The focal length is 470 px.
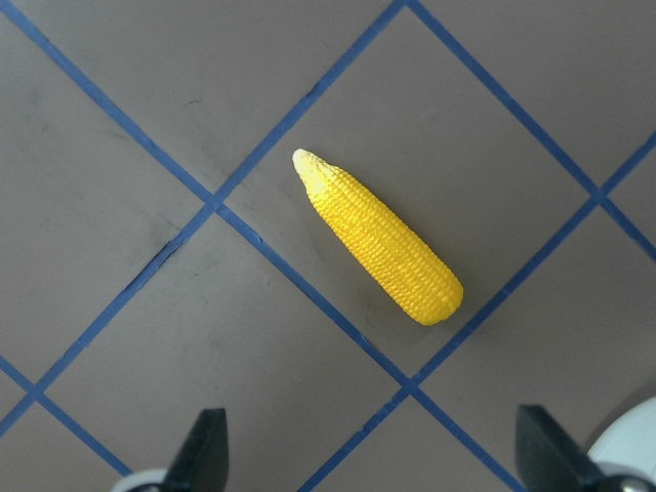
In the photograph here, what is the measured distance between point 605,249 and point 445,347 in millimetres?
167

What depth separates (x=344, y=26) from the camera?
0.400 m

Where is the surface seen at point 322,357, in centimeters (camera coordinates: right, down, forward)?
(-0.9, 10.1, 42.8)

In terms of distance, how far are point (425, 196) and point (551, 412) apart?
0.762 feet

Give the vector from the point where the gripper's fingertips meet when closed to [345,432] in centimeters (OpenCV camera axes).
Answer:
(0.1, 11.3, 27.5)

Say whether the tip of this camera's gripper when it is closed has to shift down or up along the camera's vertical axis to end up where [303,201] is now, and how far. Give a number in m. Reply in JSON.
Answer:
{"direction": "up", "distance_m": 0.097}

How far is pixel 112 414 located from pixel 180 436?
6.5cm

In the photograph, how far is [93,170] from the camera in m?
0.408

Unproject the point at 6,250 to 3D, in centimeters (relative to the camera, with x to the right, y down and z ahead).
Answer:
(-28.5, 0.5, 41.3)

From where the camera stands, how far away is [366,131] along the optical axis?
41.0 cm

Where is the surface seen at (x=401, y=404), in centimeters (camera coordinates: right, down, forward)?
(6.3, 14.6, 43.3)

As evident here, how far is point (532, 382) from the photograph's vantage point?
43.3 centimetres

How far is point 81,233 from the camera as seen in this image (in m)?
0.413

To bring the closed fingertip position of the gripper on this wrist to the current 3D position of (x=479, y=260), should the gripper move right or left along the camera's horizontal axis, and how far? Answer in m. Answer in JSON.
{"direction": "right", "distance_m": 0.119}

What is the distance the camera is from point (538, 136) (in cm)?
41.2

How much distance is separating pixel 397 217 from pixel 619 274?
21.4cm

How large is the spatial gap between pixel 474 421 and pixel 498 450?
37mm

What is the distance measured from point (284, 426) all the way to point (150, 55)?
0.346 metres

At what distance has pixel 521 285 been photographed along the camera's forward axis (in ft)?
1.393

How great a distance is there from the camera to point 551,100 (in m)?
0.409

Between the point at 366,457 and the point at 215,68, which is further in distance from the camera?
the point at 366,457

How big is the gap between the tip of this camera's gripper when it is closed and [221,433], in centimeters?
4.9

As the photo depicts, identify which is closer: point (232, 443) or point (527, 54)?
point (527, 54)

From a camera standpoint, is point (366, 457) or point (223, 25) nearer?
point (223, 25)

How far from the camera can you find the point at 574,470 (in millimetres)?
110
